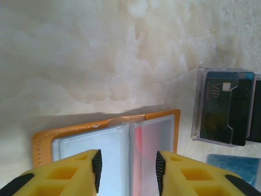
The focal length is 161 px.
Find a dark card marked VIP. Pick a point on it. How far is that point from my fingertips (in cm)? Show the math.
Where the fingertips would meet: at (129, 158), depth ≈ 9.4 cm
Dark card marked VIP: at (222, 106), depth ≈ 21.2 cm
Ahead = object depth - fingertip depth = 21.2 - 9.4 = 11.8 cm
Right of the fingertips ≈ 12.5 cm
Down from the fingertips ≈ -2.5 cm
Total distance = √(ahead² + right² + down²) = √(11.8² + 12.5² + (-2.5)²) = 17.4 cm
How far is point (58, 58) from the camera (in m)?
0.12
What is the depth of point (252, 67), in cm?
36.4
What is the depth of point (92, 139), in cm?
12.4
